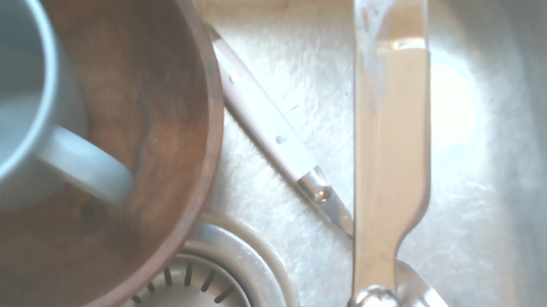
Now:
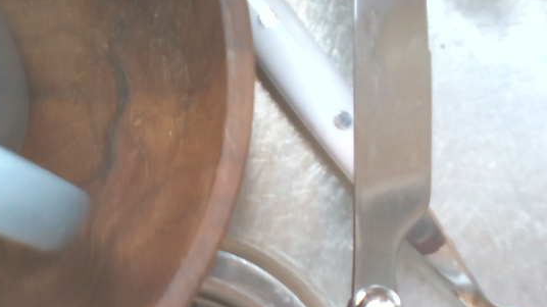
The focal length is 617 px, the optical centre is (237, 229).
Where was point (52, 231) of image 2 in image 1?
[116, 187]
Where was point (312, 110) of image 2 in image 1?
[263, 134]
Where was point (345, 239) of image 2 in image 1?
[286, 214]
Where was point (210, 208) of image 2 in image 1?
[199, 182]
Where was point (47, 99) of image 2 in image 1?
[99, 127]
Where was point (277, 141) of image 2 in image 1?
[242, 153]
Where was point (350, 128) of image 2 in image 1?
[285, 143]
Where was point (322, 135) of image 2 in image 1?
[270, 149]
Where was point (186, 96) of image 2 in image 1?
[185, 124]
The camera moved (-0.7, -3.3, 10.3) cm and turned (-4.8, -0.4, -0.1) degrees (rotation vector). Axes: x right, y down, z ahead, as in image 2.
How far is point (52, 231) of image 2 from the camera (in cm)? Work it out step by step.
Same point in image 1: (116, 187)
Lens distortion: small
Without the rotation = (116, 187) rotated by (4.8, 0.4, 0.1) degrees = (119, 135)
Parallax in y = 135 − 231 = -96 px
Pixels from centre = 135 − 229 = -94 px
Depth = (focal length × move down − pixels from centre × move ahead) / parallax = (617 × (-3.3) − (-94) × 10.3) / (-96) = (-2036.1 − (-968.2)) / (-96) = -1067.9 / (-96) = 11.1 cm
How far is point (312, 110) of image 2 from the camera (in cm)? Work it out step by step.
Same point in image 1: (263, 134)
Lens distortion: small
Without the rotation = (263, 134) rotated by (4.8, 0.4, 0.1) degrees = (268, 80)
Parallax in x = 268 − 312 = -44 px
Pixels from centre = 268 − 237 = 31 px
Depth = (focal length × move right − pixels from centre × move ahead) / parallax = (617 × (-0.7) − 31 × 10.3) / (-44) = (-431.9 − 319.3) / (-44) = -751.2 / (-44) = 17.1 cm
